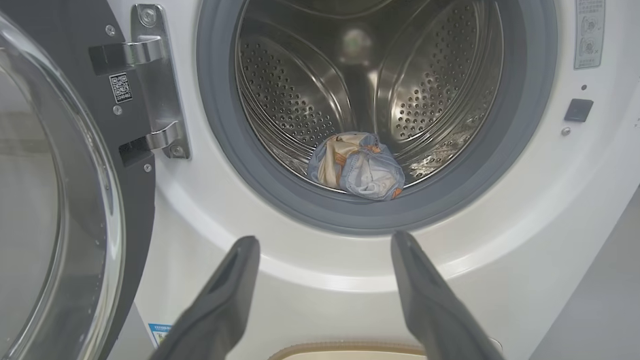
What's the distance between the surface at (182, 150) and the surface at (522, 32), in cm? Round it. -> 35 cm
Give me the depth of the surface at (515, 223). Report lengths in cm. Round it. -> 38 cm
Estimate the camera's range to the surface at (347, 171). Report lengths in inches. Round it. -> 19 in
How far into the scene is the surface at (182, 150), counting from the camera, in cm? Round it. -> 36 cm
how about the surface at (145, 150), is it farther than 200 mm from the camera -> Yes
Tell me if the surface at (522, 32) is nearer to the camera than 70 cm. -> Yes
